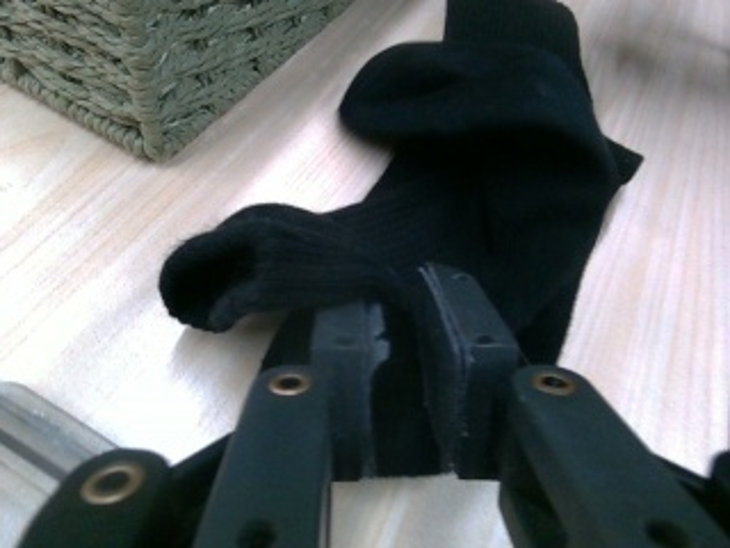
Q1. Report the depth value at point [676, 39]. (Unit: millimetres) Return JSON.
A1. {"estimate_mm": 297}

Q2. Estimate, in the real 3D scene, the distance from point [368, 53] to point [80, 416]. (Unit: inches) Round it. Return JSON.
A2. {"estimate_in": 7}

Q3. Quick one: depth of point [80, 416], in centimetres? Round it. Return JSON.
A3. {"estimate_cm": 12}

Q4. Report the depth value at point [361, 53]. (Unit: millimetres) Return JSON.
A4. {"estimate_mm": 222}

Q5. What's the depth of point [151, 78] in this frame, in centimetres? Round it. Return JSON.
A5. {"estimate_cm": 14}

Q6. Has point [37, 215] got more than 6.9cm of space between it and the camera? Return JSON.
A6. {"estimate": true}

